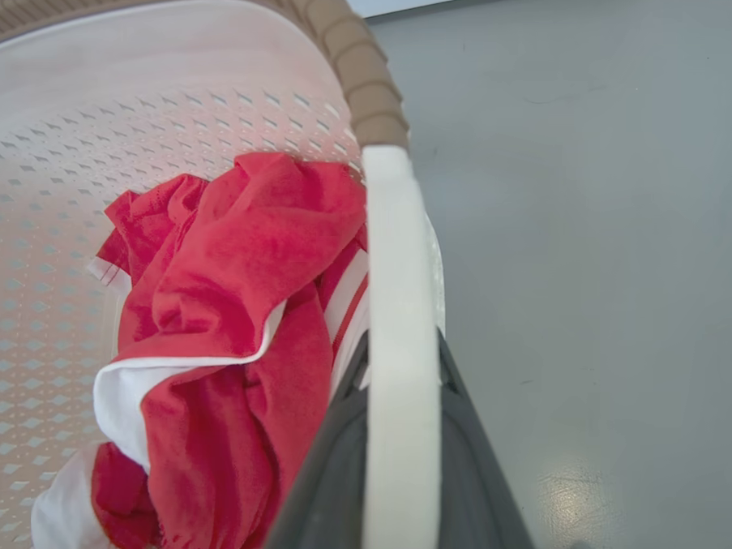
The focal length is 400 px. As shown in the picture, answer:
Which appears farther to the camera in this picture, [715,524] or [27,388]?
[27,388]

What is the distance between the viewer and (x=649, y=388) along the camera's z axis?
0.587 ft

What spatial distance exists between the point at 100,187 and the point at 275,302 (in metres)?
0.156

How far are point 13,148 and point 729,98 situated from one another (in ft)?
1.129

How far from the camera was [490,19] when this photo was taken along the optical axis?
0.219 meters

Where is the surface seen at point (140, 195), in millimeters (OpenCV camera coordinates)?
(-126, -44, 229)

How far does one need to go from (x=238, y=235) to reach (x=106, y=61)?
0.076m

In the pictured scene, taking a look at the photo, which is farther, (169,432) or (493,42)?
(493,42)

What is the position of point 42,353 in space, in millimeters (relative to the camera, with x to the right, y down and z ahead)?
(-190, 47, 242)

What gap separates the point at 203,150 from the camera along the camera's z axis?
18.9 cm

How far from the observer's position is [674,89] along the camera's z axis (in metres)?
0.182

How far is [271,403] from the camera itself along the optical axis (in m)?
0.162

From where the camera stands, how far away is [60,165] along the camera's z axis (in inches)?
8.27

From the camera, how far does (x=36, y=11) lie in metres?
0.118

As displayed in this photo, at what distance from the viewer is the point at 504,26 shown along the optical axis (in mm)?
216

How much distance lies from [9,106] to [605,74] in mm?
276

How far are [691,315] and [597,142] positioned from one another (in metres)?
0.096

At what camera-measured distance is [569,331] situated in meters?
0.194

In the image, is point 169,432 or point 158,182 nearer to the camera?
point 169,432

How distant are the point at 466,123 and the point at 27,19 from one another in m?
0.190

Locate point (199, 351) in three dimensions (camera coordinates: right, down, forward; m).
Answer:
(-0.059, 0.028, 0.147)
